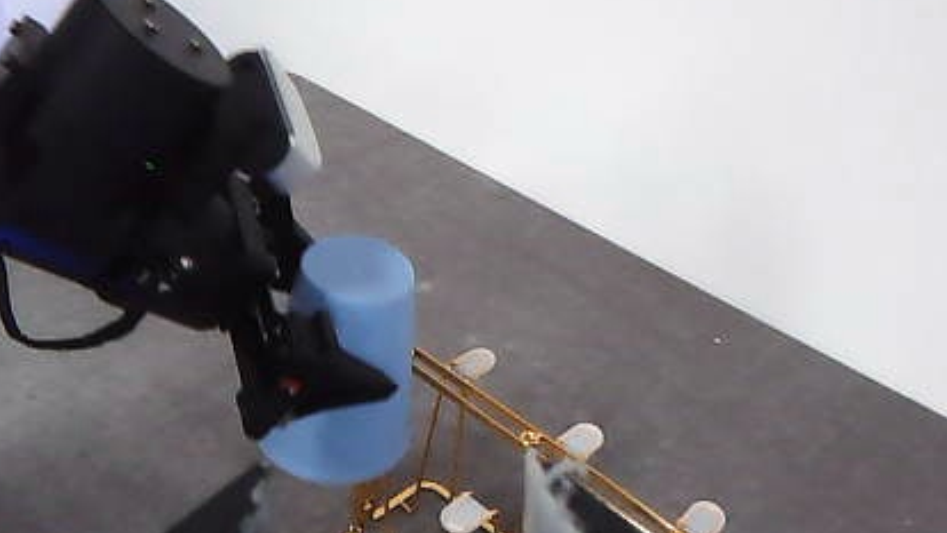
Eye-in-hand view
Which way is the blue ribbed cup at column 353, row 275 from the fingertips, left or right, and how far? I need it in cm.
Answer: left 2.7 centimeters
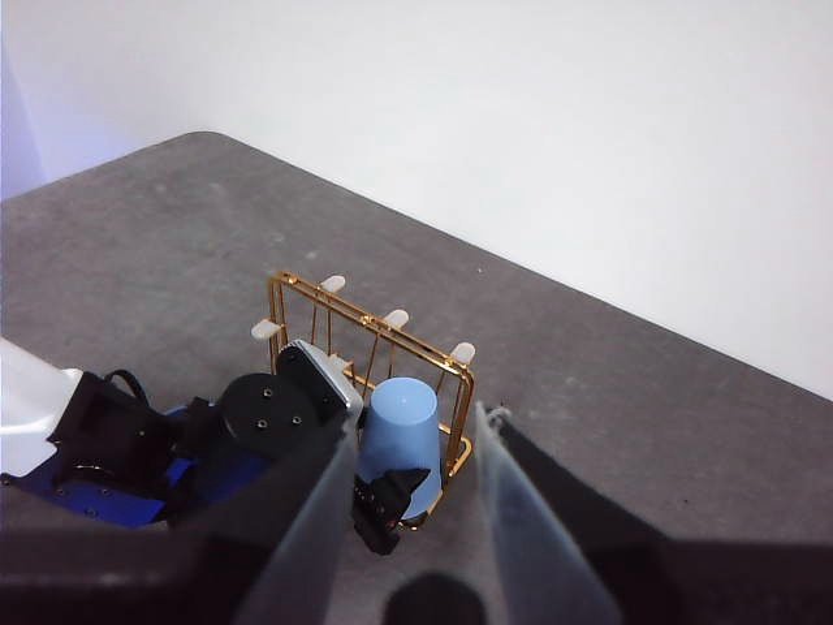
Which way is the gold cup rack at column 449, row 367 from the fingertips, left or right, and how far? I need it in cm.
Answer: right 2.1 centimeters
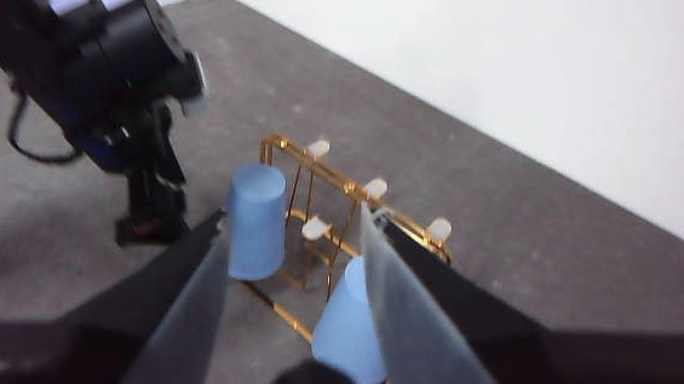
Which way is the blue ribbed cup at column 257, row 190 from the fingertips, left or right, and how far? I need it in cm.
Answer: left 4.8 centimeters
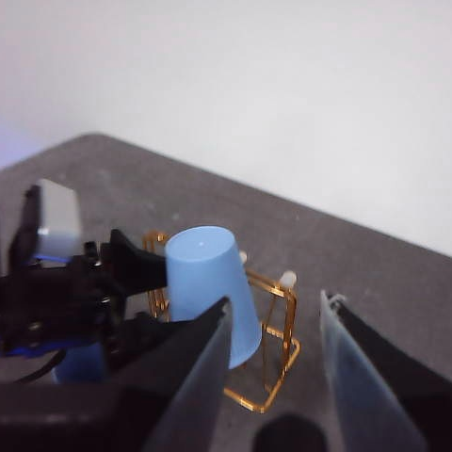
Which way is the cup at column 204, row 267 from the fingertips, left or right, and how far? I need it in cm.
Answer: left 6.0 centimeters
